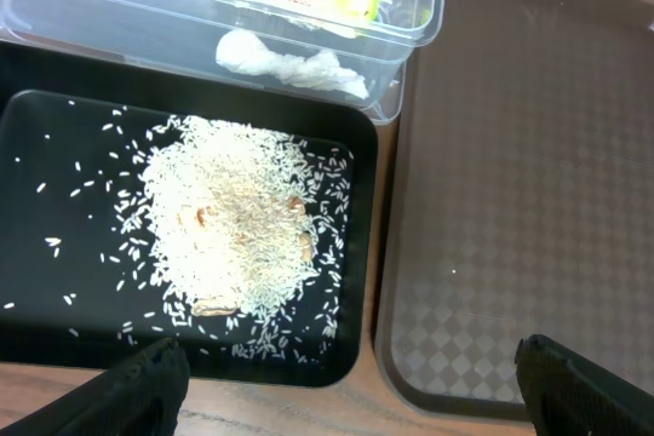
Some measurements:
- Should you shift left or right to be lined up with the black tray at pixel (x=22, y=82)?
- Left
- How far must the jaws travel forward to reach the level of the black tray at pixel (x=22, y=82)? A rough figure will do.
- Approximately 22 centimetres
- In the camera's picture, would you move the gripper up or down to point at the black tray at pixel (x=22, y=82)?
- Up
